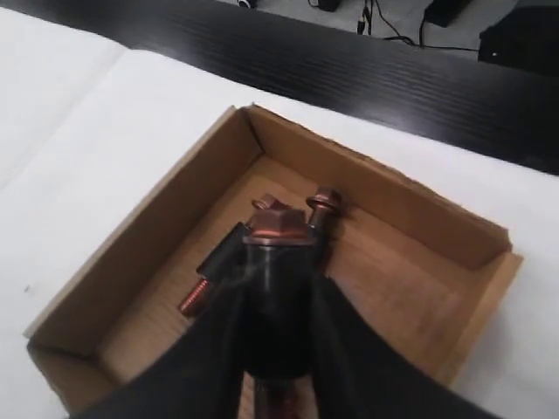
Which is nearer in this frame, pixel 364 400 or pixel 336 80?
pixel 364 400

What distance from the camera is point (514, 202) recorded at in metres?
0.225

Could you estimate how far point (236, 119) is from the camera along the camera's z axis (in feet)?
0.808

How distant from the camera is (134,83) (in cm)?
34.4

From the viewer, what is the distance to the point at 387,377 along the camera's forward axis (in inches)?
2.84

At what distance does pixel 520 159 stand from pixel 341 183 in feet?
0.327

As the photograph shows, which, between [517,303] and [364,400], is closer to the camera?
[364,400]

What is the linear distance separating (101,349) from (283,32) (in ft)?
0.834

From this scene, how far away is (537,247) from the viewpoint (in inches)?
8.35

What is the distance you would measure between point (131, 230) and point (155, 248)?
0.021m

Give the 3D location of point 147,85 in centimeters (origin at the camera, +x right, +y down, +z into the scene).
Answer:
(-10.4, -8.2, 33.9)

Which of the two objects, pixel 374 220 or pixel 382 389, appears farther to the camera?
pixel 374 220

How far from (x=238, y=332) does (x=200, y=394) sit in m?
0.025

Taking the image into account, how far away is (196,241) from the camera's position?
25.4 cm

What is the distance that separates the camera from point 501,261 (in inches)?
6.85

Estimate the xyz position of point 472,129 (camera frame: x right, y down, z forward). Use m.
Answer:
(0.114, -0.036, 0.254)

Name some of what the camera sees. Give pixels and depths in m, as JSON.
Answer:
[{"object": "open cardboard box", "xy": [376, 289], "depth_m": 0.220}, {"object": "black strip", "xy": [349, 70], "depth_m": 0.301}]

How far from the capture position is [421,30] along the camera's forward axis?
1.210 meters
